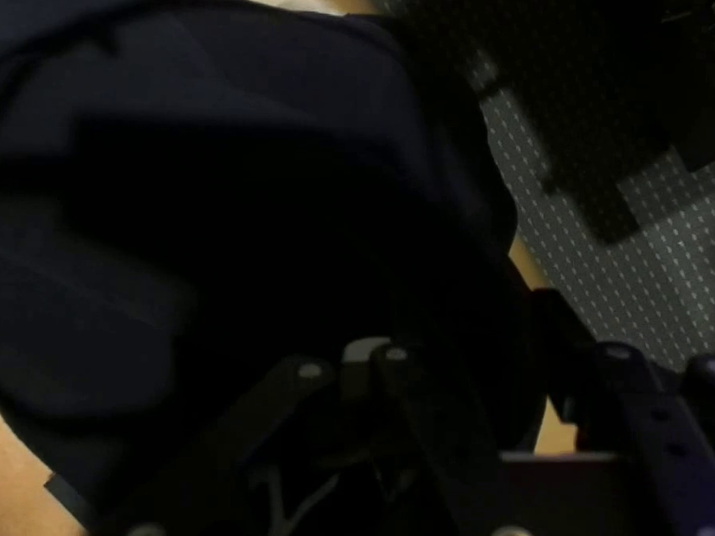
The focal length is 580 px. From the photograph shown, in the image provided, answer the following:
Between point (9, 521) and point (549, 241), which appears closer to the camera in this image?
point (9, 521)

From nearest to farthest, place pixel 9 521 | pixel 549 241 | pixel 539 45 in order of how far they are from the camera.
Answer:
pixel 9 521 < pixel 539 45 < pixel 549 241

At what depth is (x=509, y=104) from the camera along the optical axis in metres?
1.137

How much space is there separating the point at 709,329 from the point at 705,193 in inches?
11.34

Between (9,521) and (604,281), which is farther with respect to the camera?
(604,281)

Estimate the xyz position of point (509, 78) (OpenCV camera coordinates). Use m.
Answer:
(0.295, -0.368, 1.124)

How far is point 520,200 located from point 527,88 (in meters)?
0.218

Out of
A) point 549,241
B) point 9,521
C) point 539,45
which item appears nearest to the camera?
point 9,521

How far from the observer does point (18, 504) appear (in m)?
0.201

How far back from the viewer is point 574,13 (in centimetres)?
106.8

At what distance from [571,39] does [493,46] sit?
0.142 metres

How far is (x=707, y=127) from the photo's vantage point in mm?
1082

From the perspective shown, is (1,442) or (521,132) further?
(521,132)

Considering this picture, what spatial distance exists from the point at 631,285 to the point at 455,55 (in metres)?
0.590

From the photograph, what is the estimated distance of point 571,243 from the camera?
1.187 metres

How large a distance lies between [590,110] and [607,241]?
0.264 metres

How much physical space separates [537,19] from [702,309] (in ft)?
2.205

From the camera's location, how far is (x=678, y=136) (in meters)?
1.094

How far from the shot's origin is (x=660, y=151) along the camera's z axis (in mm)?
1109

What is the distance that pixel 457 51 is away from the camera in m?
1.126

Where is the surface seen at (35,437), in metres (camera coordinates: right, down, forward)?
(-0.108, 0.057, 0.199)

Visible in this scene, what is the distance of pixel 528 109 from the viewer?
113.4 centimetres

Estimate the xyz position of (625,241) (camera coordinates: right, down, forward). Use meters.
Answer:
(0.544, -0.054, 1.167)
